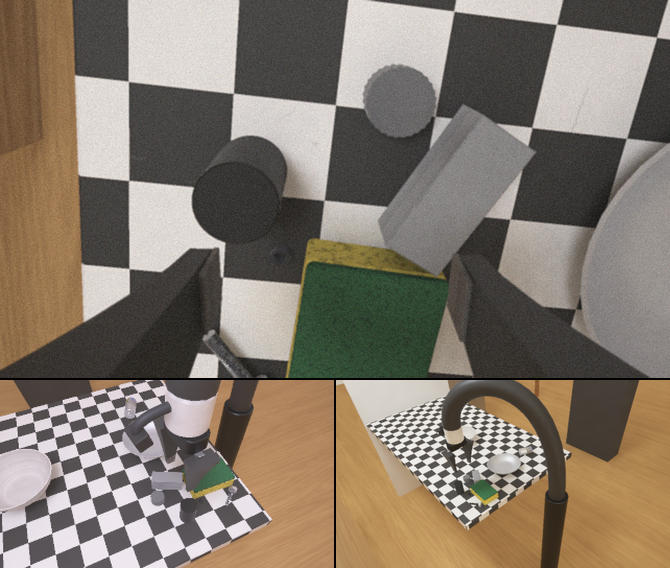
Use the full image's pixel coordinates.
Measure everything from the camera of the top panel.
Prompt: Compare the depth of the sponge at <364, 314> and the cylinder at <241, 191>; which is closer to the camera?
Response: the cylinder

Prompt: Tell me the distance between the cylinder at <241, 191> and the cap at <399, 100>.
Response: 81 mm

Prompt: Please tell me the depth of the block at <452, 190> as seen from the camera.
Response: 221 mm

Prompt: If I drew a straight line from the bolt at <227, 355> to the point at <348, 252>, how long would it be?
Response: 88 mm

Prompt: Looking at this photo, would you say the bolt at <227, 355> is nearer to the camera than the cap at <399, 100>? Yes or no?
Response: no

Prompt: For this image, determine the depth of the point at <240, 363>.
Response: 272 mm

